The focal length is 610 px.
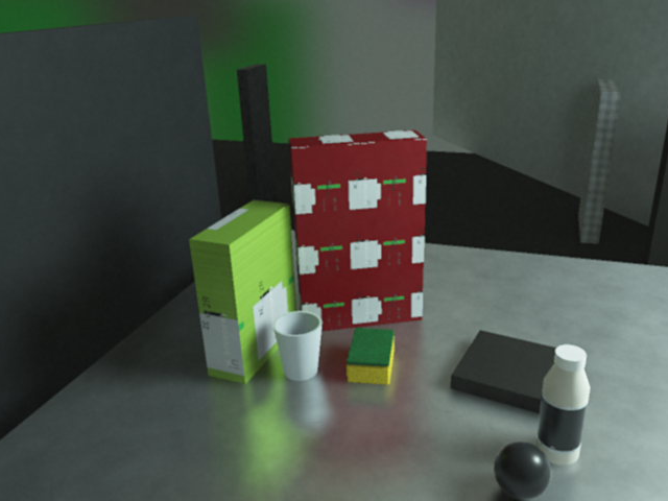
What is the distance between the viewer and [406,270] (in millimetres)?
914

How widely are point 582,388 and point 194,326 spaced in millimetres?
589

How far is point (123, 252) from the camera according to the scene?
1079 mm

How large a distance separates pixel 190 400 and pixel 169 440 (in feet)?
0.25

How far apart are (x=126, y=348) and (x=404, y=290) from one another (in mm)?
426

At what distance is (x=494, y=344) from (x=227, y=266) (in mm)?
384

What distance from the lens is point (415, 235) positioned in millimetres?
893

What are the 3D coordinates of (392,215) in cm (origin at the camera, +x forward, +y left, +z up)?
(87.5, -8.6, 5.1)

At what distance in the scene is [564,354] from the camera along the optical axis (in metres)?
0.62

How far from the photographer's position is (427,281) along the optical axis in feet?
3.54

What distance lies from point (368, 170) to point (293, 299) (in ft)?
0.75

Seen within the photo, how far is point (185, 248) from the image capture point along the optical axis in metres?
1.26

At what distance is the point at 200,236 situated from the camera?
0.76 m

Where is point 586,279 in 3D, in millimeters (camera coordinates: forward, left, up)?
(1062, -447, -51)

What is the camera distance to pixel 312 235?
86.8cm

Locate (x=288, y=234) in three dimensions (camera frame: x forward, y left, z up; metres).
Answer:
(0.877, 0.065, 0.023)

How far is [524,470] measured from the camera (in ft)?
1.93

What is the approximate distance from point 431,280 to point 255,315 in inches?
15.25
